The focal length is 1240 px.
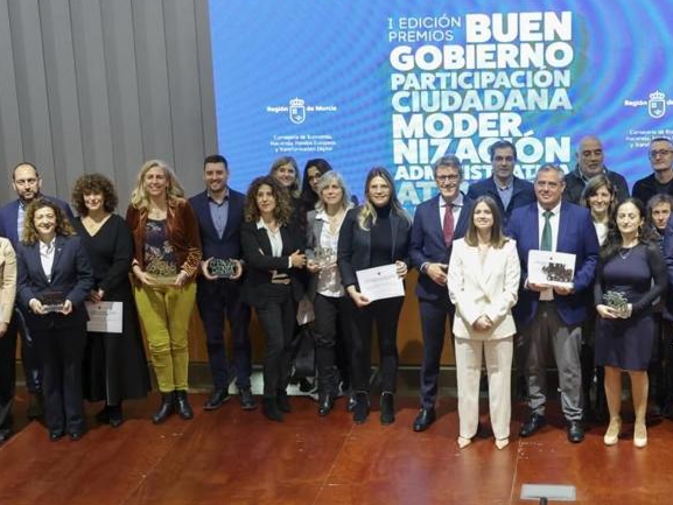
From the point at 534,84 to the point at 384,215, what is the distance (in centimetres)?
228

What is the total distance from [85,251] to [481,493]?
272 cm

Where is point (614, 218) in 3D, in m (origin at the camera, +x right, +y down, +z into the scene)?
(1.59, -0.19, 7.08)

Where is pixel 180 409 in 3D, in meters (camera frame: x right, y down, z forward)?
(-0.99, 1.00, 7.91)

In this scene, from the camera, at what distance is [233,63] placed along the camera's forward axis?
958cm

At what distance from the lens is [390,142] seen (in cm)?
944

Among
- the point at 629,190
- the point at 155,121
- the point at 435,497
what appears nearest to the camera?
the point at 435,497

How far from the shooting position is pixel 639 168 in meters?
9.08

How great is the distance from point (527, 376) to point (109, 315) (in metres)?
2.54

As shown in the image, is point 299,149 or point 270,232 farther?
point 299,149

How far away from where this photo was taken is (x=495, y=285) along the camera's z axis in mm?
6952

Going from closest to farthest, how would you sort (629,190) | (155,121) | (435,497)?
(435,497)
(629,190)
(155,121)

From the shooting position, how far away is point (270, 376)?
7763 mm

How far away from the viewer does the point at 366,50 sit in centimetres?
938

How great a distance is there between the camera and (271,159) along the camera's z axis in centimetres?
968

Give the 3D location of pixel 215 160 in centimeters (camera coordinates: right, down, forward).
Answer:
(-75, -57, 777)

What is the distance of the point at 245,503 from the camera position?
666cm

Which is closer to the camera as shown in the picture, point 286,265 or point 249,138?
point 286,265

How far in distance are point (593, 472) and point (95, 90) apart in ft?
18.8

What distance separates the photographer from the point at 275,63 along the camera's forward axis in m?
9.52

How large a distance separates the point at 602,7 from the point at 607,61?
0.38m

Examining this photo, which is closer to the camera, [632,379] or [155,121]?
[632,379]

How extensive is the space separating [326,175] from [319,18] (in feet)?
7.21
